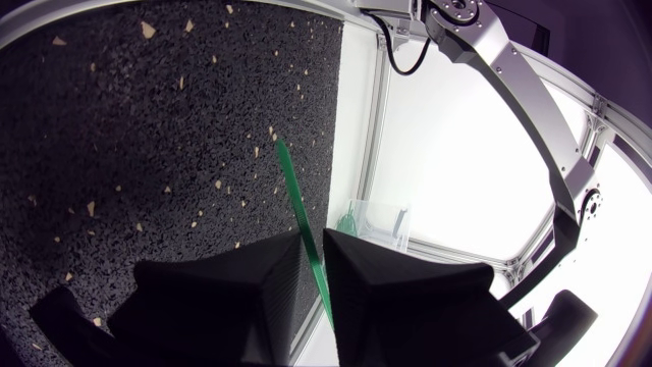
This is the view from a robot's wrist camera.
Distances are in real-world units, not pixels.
The spot at column 479, row 142 is how far from the spot at column 455, row 25? Round it. Answer: Roughly 0.55 metres
How far are the spot at column 317, row 214 and the spot at column 475, row 177 from each other? Round it. Answer: Roughly 0.58 metres
how about the spot at column 292, row 23, is it farther than 0.07 metres from the camera
Write 1 for yes and 0 for no. Answer: 1
Out of the spot at column 317, row 214 and the spot at column 479, row 142, which is closer in? Answer: The spot at column 317, row 214
Depth to the spot at column 455, row 25, please. Round it. Answer: Roughly 0.15 metres
